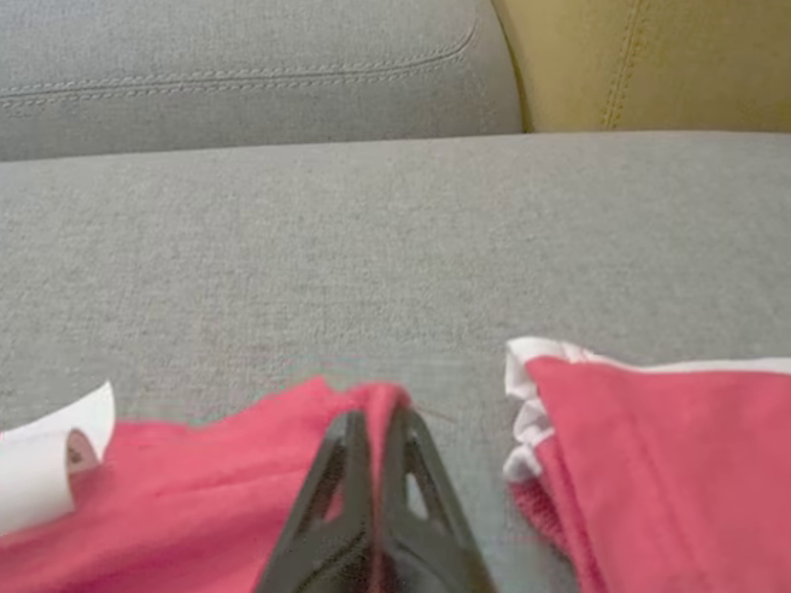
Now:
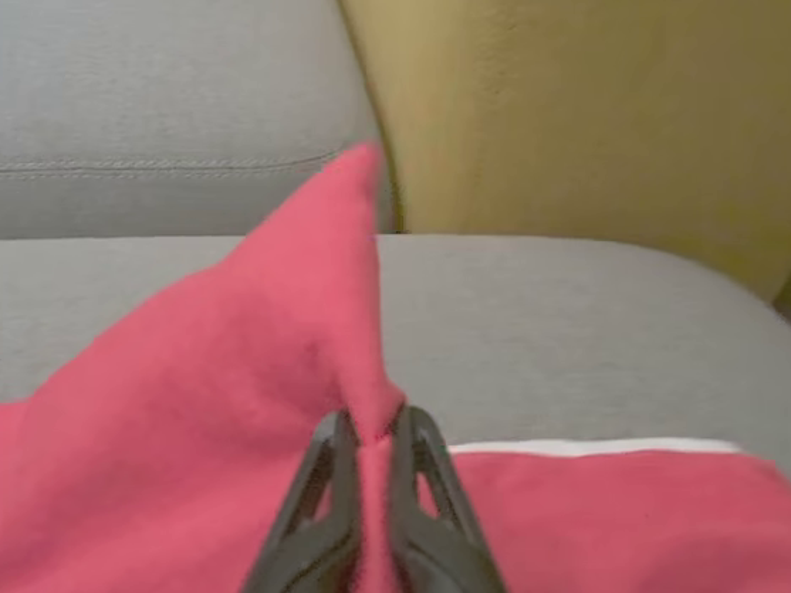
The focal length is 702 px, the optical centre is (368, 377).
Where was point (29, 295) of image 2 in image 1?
[132, 205]
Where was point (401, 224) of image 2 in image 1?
[530, 135]
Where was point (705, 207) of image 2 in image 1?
out of view
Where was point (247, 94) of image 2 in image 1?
out of view
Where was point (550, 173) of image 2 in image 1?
[724, 55]
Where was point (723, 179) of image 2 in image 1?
out of view
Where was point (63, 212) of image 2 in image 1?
[162, 130]
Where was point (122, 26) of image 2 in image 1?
out of view
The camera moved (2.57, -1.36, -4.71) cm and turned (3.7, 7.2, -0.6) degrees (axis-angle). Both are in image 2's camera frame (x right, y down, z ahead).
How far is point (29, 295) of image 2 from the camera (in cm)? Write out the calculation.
Match in image 1: (132, 205)
Lens distortion: small
Without the rotation = (132, 205) rotated by (-3.7, -7.2, 0.6) degrees = (35, 242)
Parallax in y = 242 - 295 = -53 px
Pixels from centre = 242 - 377 = -135 px
Depth = (focal length * move down - pixels from centre * move ahead) / parallax = (702 * (-1.36) - (-135) * (-4.71)) / (-53) = (-954.72 - 635.85) / (-53) = -1590.57 / (-53) = 30.0 cm
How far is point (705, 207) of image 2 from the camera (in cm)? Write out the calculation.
Match in image 1: out of view, so can't triangulate
Estimated depth ≈ 45.9 cm
